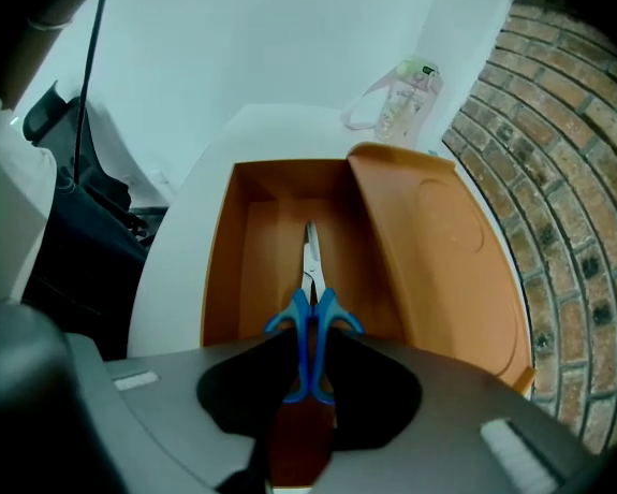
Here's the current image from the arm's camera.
(1) Camera-to-point (416, 200) range (inches)? Roughly is fine. Just the number.
Solution: 5
(2) How much distance separates the camera from point (355, 168) (inches)? Roughly is fine. Just the number.
Solution: 5
(3) What's the camera depth reading for the lid located at (438, 246) (inches)? Roughly is fine. Just the number.
Solution: 4
